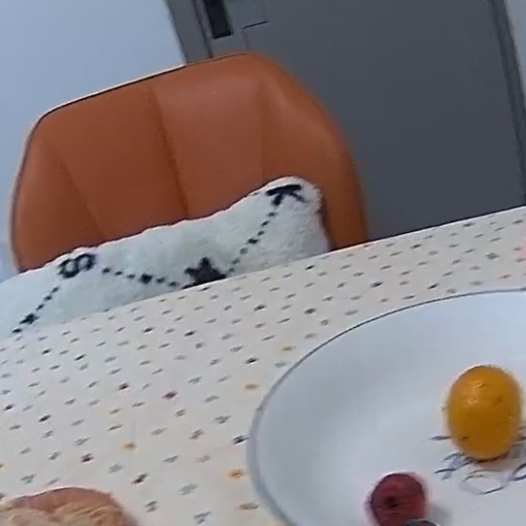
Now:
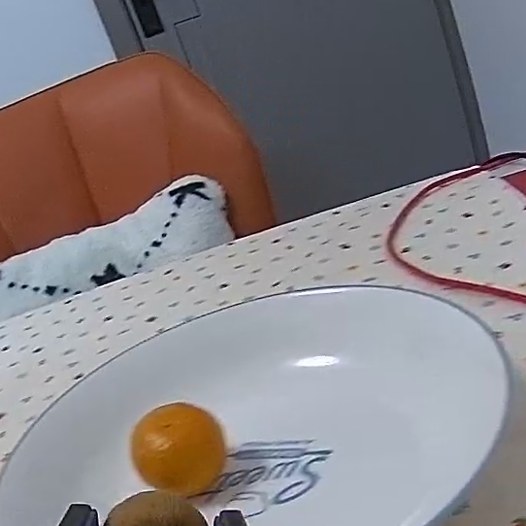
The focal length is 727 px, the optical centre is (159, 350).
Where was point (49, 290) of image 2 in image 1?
[145, 279]
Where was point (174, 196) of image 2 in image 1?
[272, 196]
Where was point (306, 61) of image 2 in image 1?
[368, 76]
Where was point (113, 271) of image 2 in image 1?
[207, 265]
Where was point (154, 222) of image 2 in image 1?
[251, 220]
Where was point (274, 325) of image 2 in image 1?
[475, 321]
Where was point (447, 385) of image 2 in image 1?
out of view
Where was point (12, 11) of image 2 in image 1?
[80, 1]
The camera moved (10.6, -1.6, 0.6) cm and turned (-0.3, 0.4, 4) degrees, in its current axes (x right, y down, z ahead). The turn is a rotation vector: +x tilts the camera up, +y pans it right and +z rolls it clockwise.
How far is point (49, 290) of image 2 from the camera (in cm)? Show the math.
Same point in image 1: (145, 279)
Lens distortion: small
Corrected for the turn = (145, 279) rotated by (0.3, -0.4, -4) degrees = (135, 276)
Parallax in x = 135 - 49 = 86 px
Pixels from centre = 135 - 159 = -24 px
Depth = (focal length × move right - pixels from centre × move ahead) / parallax = (727 × 10.6 - (-24) × 0.6) / 86 = (7706.2 - (-14.4)) / 86 = 7720.6 / 86 = 89.8 cm
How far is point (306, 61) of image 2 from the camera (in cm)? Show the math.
Same point in image 1: (368, 76)
Lens distortion: too large to triangulate
Depth ≈ 175.4 cm
